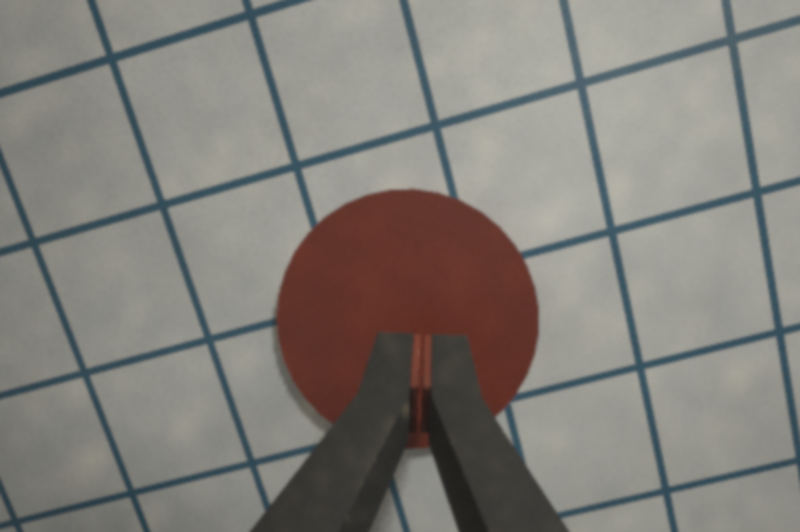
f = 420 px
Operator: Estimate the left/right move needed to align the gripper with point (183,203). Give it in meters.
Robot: 0.080 meters to the left
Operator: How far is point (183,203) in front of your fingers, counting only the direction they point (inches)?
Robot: 1.8 inches
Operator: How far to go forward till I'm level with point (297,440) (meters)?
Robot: 0.007 meters
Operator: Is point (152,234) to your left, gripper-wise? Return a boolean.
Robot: True
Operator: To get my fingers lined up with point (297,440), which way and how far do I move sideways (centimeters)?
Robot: 4.6 centimeters to the left
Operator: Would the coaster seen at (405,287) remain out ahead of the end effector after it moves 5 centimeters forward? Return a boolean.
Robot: False
